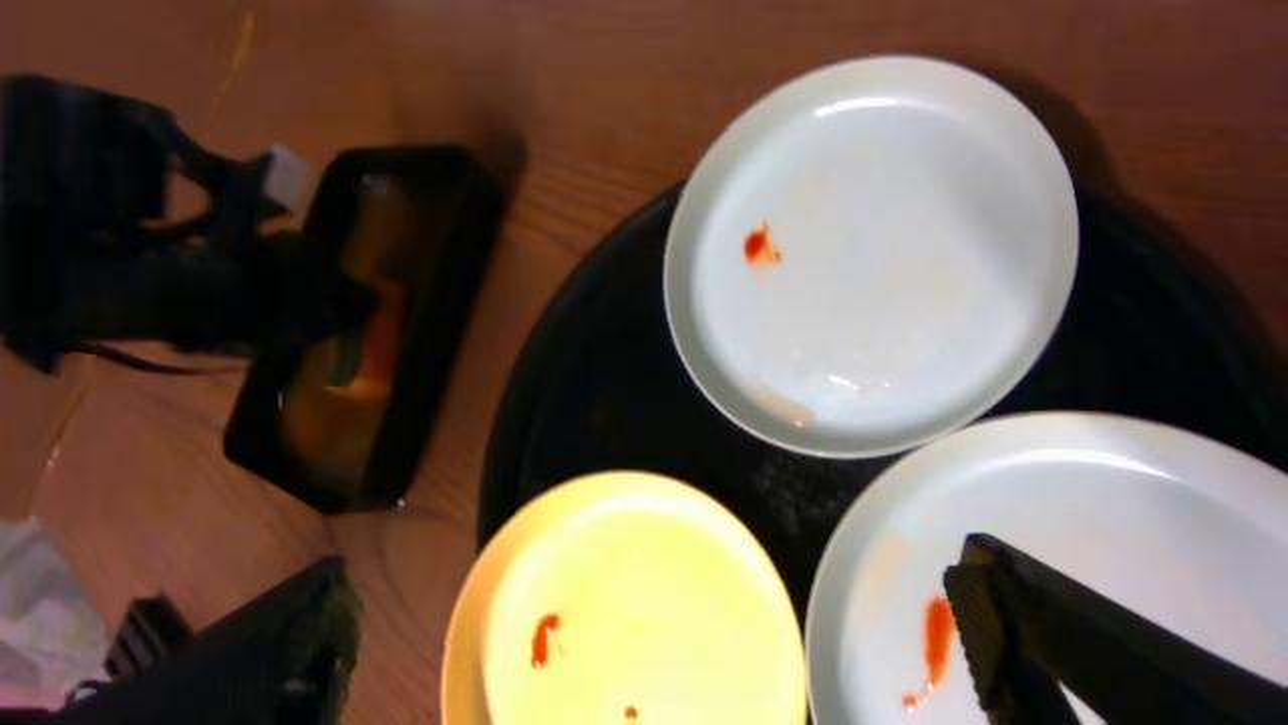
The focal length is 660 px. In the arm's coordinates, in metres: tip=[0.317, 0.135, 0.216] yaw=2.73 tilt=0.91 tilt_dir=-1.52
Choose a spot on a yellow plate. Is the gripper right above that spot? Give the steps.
Yellow plate: pixel (626, 607)
Where the gripper would land: (899, 603)
Error right in the image ≈ -0.131 m
Error up in the image ≈ -0.002 m
Image right, in the arm's axes = (cos(yaw), sin(yaw)) = (cos(2.73), sin(2.73)) = (-0.916, 0.400)
Image up, in the arm's axes = (-sin(yaw), cos(yaw)) = (-0.400, -0.916)
Move = error right · image right + error up · image up = -0.131 · (-0.916, 0.400) + (-0.002) · (-0.400, -0.916) = (0.121, -0.051) m
Target = tip + move = (0.317, 0.135) + (0.121, -0.051) = (0.438, 0.084) m
Distance to move = √(0.121² + (-0.051)²) = 0.131 m
Lined up (within 0.02 m)? 0.131 ≥ 0.02, so no
